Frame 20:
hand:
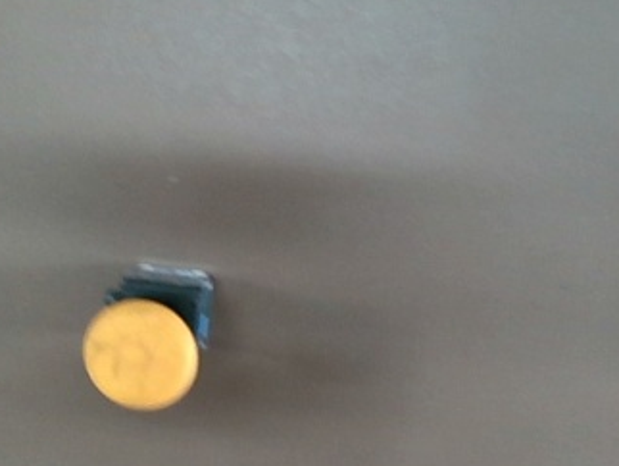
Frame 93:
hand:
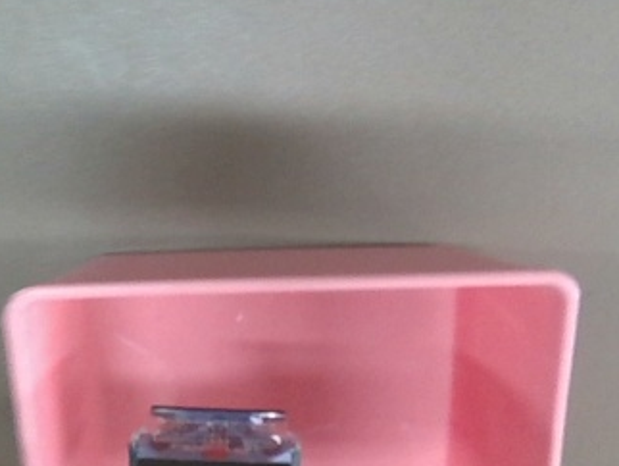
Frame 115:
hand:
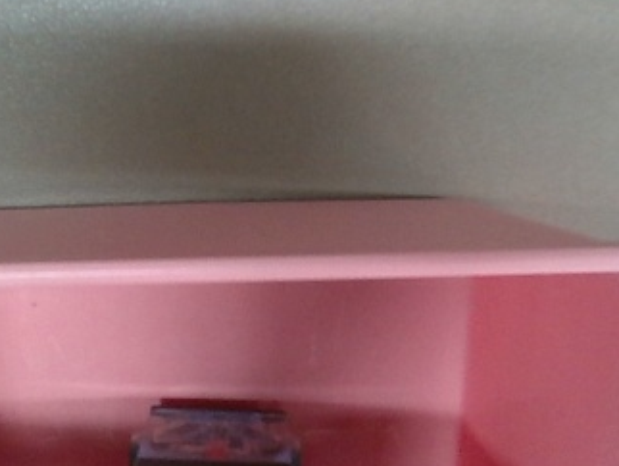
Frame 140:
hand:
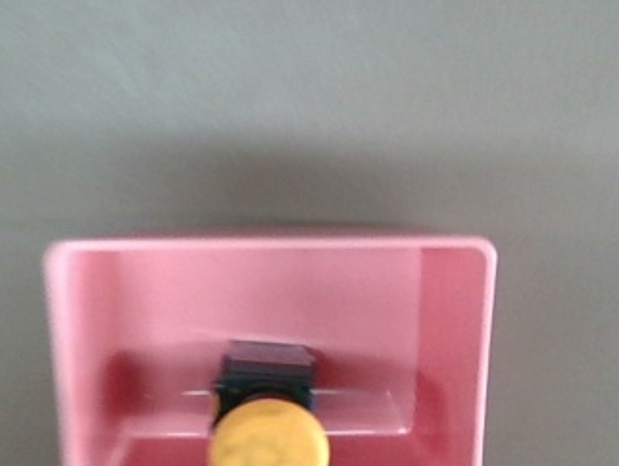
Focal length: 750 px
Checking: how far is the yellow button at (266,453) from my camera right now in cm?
23.4

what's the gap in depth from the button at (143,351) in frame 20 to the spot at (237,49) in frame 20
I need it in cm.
6.0

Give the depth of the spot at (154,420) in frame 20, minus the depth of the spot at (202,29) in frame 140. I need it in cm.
4.7

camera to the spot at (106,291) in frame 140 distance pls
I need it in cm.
28.9

